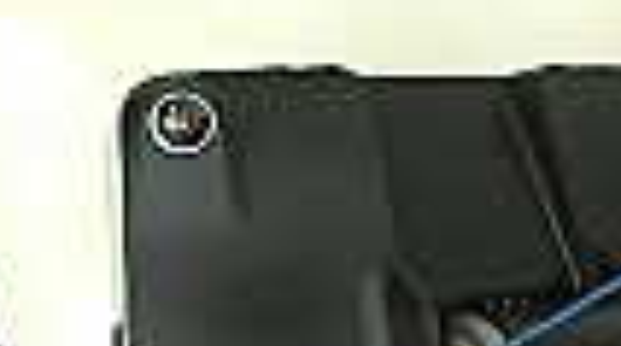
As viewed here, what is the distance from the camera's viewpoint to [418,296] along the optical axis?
425 millimetres

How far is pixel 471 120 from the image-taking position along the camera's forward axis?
0.56m

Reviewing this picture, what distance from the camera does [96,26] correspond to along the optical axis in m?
0.75

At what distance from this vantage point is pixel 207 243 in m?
0.43

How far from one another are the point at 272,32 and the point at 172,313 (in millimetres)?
510

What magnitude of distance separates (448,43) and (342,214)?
0.52 m

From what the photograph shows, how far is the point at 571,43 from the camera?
0.93 metres

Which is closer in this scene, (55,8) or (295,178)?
(295,178)

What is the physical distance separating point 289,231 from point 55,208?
1.262ft

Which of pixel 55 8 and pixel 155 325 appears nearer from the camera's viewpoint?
pixel 155 325

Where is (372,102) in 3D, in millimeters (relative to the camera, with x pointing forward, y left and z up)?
(543, -63, 71)

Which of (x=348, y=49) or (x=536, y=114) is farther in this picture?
(x=348, y=49)

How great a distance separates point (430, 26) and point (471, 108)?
0.35 m

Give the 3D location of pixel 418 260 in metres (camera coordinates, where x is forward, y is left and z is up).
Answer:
(0.491, -0.101, -0.082)

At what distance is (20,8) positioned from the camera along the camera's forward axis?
72.8 cm

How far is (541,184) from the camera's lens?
1.808ft

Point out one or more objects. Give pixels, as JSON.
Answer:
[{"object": "cream floor", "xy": [20, 49]}, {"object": "blue cable", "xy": [594, 296]}]

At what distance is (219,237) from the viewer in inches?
17.20
